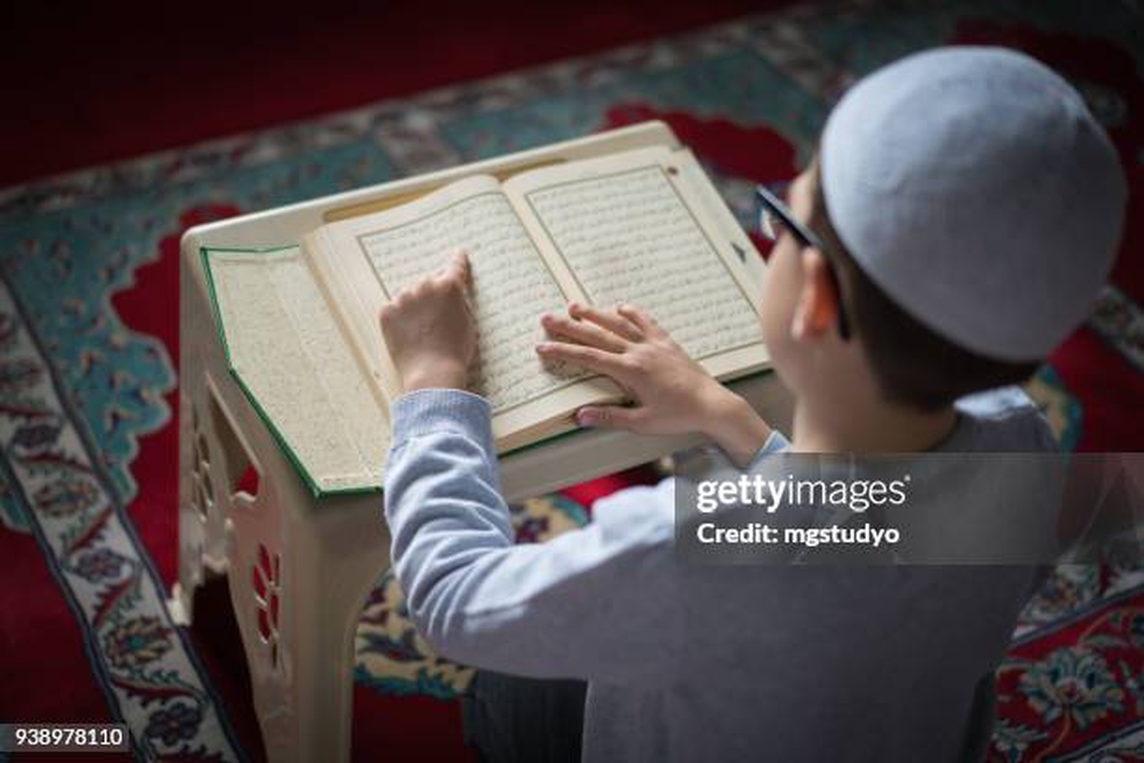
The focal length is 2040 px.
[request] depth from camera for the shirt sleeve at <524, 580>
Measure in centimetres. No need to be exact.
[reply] 127 centimetres
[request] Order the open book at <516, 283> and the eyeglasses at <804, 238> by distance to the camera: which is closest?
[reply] The eyeglasses
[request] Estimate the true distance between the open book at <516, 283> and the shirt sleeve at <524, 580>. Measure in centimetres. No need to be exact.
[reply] 31 centimetres
